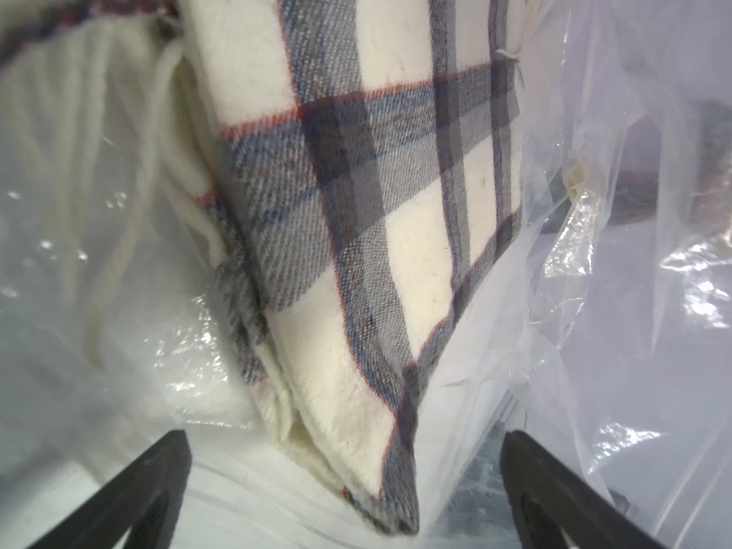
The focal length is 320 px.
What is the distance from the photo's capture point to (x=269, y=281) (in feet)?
0.363

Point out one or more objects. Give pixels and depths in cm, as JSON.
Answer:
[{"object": "scarf", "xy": [370, 210], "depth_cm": 15.4}]

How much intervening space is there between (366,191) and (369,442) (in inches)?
4.39

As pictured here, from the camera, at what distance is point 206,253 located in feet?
0.380

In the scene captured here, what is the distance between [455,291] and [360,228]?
0.131m

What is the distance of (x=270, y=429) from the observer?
138 millimetres

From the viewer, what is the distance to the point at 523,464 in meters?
0.092

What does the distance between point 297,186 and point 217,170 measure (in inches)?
1.06

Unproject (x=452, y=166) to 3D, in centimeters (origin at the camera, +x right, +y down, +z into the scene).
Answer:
(6.2, -7.4, 23.2)

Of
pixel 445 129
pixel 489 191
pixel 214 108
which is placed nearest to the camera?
pixel 214 108

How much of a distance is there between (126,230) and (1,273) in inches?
1.16

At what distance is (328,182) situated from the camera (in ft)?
0.415

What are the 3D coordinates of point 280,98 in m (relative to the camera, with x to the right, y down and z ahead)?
(-0.029, -0.055, 0.103)

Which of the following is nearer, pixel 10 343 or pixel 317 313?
pixel 10 343

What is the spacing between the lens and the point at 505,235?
14.07 inches

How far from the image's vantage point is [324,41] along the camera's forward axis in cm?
11.6

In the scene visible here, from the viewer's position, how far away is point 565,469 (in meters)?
0.083

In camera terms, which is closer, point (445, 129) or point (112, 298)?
point (112, 298)
